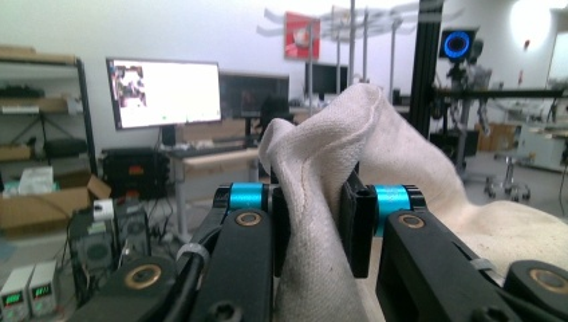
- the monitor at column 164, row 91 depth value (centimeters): 163
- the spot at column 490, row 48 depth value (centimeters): 483
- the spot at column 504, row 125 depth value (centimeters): 425
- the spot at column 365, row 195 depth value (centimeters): 9
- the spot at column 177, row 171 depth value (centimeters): 184
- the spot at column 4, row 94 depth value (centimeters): 229
